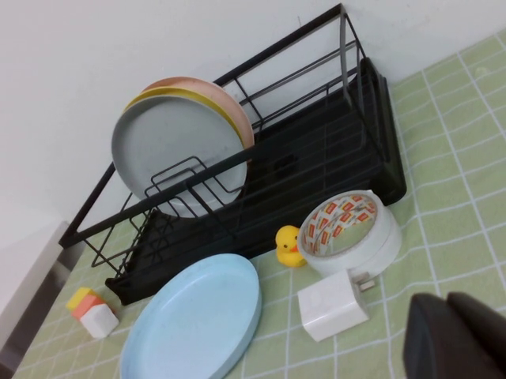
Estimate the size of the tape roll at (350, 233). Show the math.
Physical size ≈ 9.0 cm
Opposite edges: (314, 268), (387, 208)
Size in pixels = √((387 - 314)² + (268 - 208)²) = 94 px
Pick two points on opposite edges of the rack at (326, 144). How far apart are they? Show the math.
Physical size ≈ 47.8 cm
Opposite edges: (93, 266), (387, 90)
Size in pixels = √((387 - 93)² + (266 - 90)²) = 343 px
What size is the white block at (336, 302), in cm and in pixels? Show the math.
Physical size ≈ 5.5 cm
Opposite edges: (301, 318), (359, 293)
Size in pixels = √((359 - 301)² + (318 - 293)²) = 63 px
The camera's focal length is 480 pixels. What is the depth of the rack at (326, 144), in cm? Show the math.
Distance = focal length · physical size / size in pixels = 480 · 47.8 / 343 = 66.9 cm
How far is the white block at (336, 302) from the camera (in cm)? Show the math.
Distance = focal length · physical size / size in pixels = 480 · 5.5 / 63 = 41.9 cm
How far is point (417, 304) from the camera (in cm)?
11.0
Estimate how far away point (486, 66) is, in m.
0.599
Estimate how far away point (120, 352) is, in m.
0.570
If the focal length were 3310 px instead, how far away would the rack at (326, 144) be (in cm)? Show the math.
Distance = focal length · physical size / size in pixels = 3310 · 47.8 / 343 = 461.3 cm
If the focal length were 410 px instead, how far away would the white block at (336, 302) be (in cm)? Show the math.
Distance = focal length · physical size / size in pixels = 410 · 5.5 / 63 = 35.8 cm
